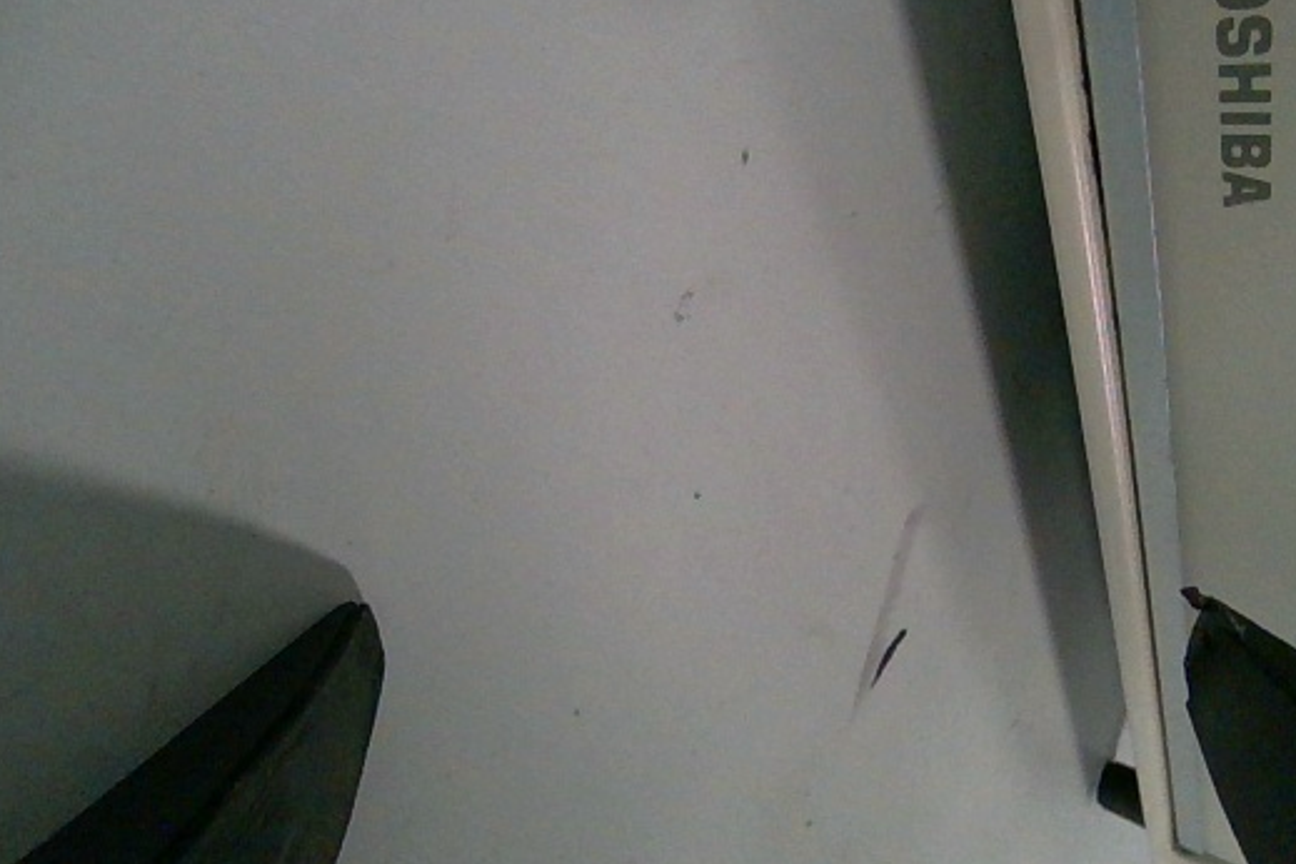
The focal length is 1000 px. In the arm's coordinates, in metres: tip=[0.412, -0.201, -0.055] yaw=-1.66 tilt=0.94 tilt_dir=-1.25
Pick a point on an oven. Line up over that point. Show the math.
Oven: at (1257, 440)
Where the gripper would land: (574, 555)
Error right in the image ≈ 0.104 m
Error up in the image ≈ 0.005 m
Image right, in the arm's axes = (cos(yaw), sin(yaw)) = (cos(-1.66), sin(-1.66)) = (-0.089, -0.996)
Image up, in the arm's axes = (-sin(yaw), cos(yaw)) = (0.996, -0.089)
Move = error right * image right + error up * image up = 0.104 * (-0.089, -0.996) + 0.005 * (0.996, -0.089) = (-0.004, -0.104) m
Goal = tip + move = (0.412, -0.201) + (-0.004, -0.104) = (0.408, -0.305) m
Distance to move = sqrt((-0.004)^2 + (-0.104)^2) = 0.104 m
Already lined up (within 0.02 m)? 0.104 >= 0.02, so no
